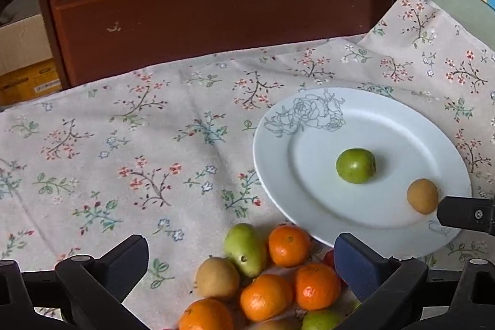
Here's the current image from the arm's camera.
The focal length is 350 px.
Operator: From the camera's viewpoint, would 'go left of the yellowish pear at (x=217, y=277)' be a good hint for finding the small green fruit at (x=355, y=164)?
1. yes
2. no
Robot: 2. no
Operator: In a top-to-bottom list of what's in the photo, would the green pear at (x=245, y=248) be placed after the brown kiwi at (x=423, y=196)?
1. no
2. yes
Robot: 2. yes
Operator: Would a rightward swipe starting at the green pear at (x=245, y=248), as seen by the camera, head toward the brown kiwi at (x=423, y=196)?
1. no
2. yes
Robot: 2. yes
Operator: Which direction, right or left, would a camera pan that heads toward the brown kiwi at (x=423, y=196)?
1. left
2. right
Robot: 2. right
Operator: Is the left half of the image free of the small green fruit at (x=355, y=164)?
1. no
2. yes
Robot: 2. yes
